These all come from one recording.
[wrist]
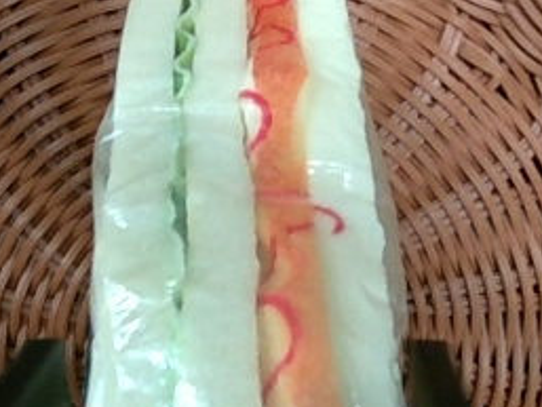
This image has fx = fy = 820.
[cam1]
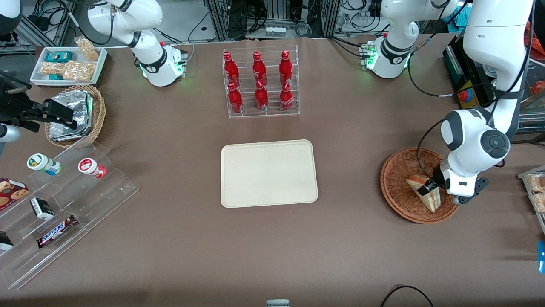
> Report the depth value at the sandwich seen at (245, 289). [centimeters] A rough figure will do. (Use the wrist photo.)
Roughly 14 centimetres.
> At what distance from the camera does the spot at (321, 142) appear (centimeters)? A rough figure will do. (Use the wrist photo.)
Roughly 15 centimetres.
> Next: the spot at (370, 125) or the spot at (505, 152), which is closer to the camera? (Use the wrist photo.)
The spot at (370, 125).
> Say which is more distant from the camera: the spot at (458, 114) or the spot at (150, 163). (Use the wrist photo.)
The spot at (458, 114).
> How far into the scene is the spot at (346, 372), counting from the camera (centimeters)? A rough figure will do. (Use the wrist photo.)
Roughly 14 centimetres.
